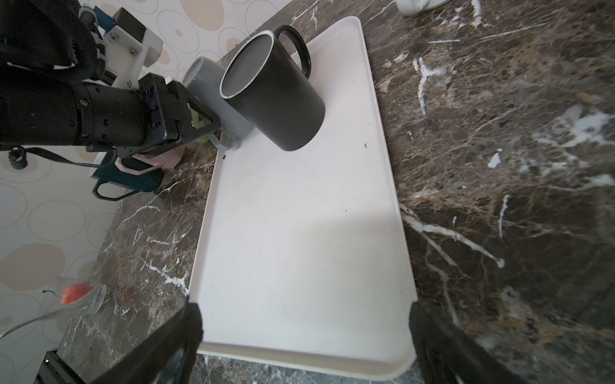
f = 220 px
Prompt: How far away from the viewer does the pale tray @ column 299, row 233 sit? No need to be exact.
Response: 22 cm

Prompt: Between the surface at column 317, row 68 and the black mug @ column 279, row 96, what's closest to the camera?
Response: the black mug @ column 279, row 96

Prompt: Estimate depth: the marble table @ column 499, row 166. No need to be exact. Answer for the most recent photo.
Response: 15 cm

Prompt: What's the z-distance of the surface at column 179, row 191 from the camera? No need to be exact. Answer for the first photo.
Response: 43 cm

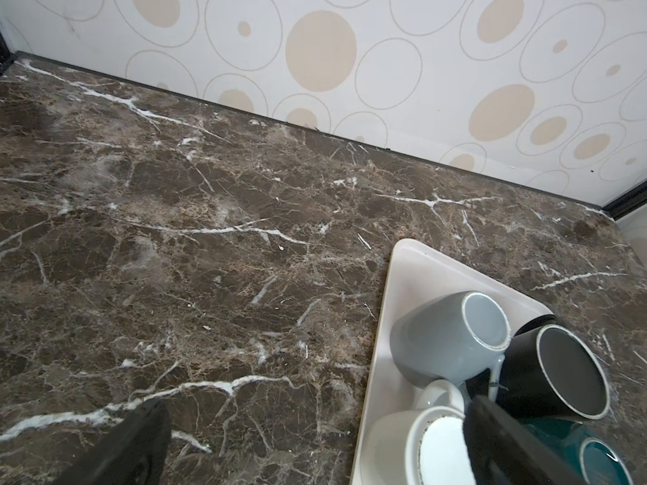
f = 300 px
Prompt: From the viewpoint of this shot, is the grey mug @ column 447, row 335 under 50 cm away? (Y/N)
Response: Y

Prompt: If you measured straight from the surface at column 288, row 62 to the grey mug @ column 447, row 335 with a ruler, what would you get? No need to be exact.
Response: 41 cm

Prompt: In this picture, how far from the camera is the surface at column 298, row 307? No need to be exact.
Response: 34 cm

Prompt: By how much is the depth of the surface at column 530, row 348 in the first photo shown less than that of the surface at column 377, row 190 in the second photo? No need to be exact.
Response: 37 cm

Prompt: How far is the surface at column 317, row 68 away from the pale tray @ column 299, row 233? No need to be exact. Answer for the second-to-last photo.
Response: 23 cm

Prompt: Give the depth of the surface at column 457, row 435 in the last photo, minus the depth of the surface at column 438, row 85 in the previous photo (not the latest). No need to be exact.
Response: 3 cm

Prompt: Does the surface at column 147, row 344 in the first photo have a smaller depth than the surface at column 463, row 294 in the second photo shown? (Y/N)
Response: Y

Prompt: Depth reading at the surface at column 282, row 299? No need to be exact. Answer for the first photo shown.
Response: 21 cm

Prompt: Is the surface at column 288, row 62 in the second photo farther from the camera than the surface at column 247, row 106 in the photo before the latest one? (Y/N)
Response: Y

